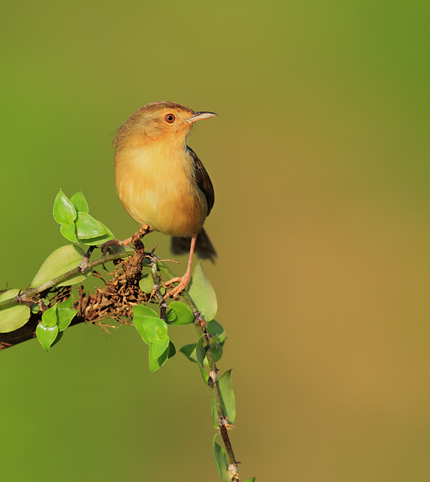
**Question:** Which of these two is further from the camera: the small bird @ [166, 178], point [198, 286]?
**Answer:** The small bird @ [166, 178]

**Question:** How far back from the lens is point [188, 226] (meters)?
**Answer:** Approx. 0.219 m

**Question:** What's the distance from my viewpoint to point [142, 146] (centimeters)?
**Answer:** Approx. 21.3 cm

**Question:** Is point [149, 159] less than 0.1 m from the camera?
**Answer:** Nope

